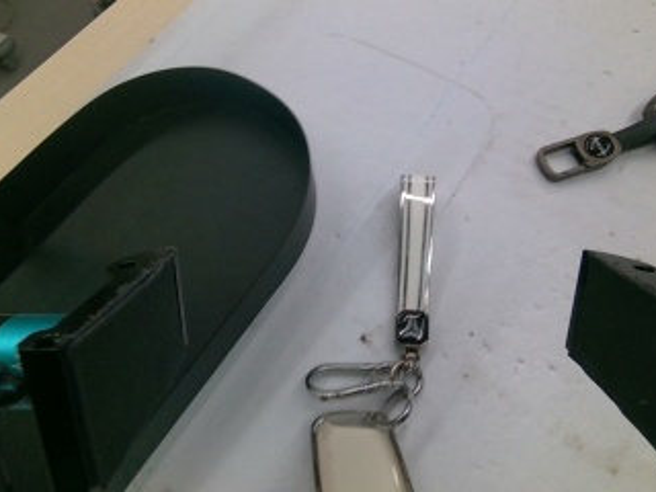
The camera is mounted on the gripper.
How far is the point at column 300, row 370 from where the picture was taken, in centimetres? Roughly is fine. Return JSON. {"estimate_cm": 22}
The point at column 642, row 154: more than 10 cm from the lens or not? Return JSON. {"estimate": true}
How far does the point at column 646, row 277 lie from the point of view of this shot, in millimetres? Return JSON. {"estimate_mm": 81}
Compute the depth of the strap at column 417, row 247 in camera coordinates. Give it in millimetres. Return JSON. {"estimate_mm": 236}
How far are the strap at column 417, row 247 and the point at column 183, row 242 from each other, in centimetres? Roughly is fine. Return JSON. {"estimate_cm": 13}
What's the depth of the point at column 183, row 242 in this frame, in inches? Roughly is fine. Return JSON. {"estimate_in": 10}
